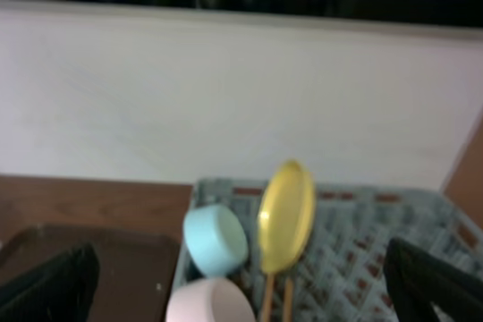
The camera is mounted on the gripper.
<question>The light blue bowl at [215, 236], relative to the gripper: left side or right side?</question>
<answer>Hmm, left.</answer>
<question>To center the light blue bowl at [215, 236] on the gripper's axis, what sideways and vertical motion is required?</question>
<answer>The sideways and vertical offset from the gripper's axis to the light blue bowl at [215, 236] is 3.0 cm left and 19.8 cm down.</answer>
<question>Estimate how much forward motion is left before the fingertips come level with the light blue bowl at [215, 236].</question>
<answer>The light blue bowl at [215, 236] is 25.7 cm ahead.</answer>
